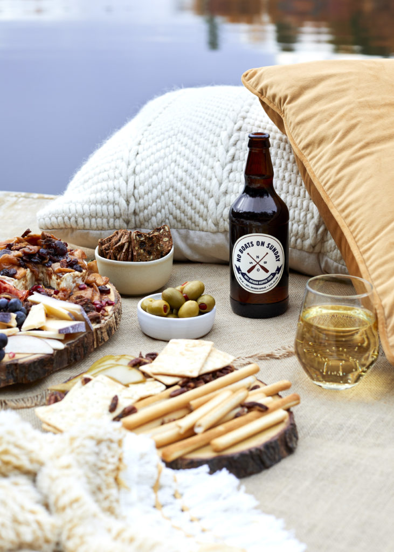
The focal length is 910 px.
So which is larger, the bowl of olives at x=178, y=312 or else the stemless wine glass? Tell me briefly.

the stemless wine glass

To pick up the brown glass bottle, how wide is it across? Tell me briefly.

Around 6.9 cm, I'd say.

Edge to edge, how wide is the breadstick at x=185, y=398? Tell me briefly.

Somewhere near 1.1 cm.

